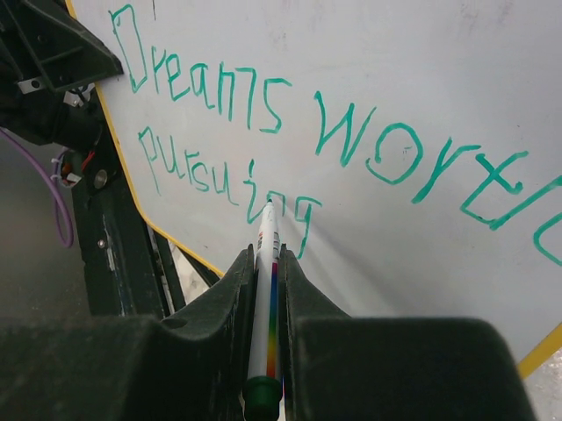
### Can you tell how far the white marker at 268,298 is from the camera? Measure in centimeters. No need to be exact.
~11 centimeters

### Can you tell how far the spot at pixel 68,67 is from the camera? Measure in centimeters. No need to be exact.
~28 centimeters

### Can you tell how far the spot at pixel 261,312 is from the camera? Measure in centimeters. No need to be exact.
~10 centimeters

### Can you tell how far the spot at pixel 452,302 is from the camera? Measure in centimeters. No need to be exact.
~17 centimeters

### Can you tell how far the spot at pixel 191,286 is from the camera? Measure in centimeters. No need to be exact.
~40 centimeters

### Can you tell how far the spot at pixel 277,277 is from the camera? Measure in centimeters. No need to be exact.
~12 centimeters

